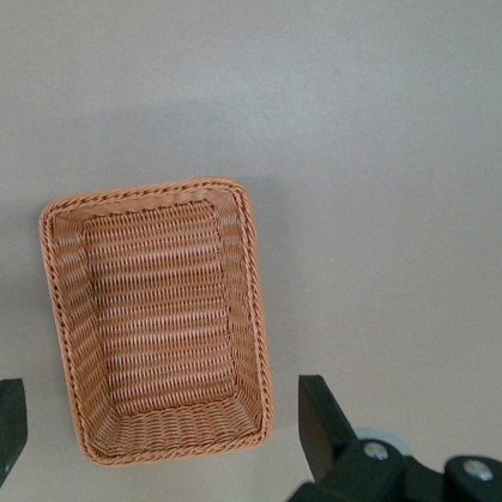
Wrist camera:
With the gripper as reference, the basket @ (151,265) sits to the left.
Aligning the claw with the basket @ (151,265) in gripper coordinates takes 4 cm left and 5 cm down.
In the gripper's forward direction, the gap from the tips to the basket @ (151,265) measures 42 cm.
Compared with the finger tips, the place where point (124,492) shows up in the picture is lower.
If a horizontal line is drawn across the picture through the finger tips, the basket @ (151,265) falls above it.
